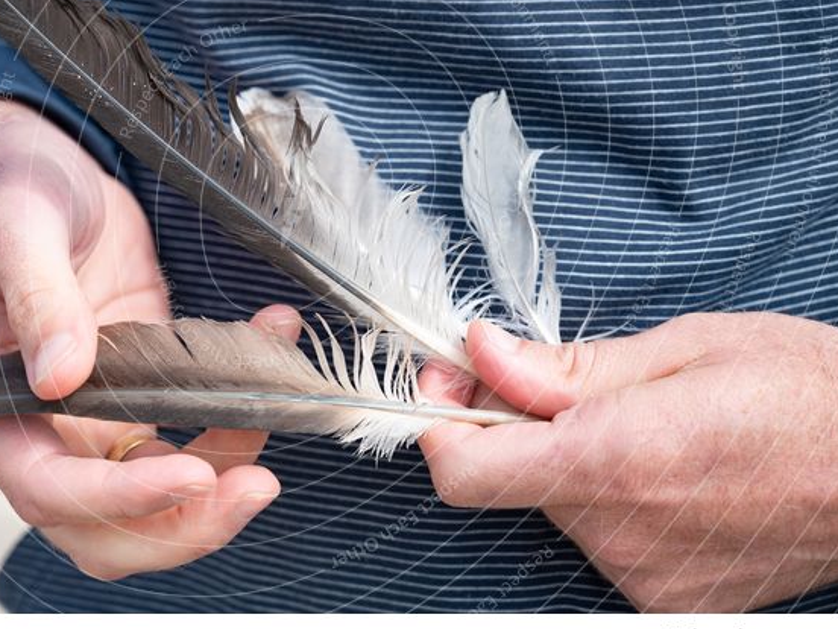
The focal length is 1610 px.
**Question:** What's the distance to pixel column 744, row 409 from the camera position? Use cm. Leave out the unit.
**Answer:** 47.9

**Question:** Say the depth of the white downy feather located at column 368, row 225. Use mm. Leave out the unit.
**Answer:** 516

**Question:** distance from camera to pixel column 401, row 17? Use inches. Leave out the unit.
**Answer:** 20.3

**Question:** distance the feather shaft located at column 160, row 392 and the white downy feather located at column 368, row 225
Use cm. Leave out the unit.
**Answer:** 9.0

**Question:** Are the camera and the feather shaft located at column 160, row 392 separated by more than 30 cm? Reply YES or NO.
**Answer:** YES.

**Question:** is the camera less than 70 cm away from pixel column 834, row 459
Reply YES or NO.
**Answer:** YES.

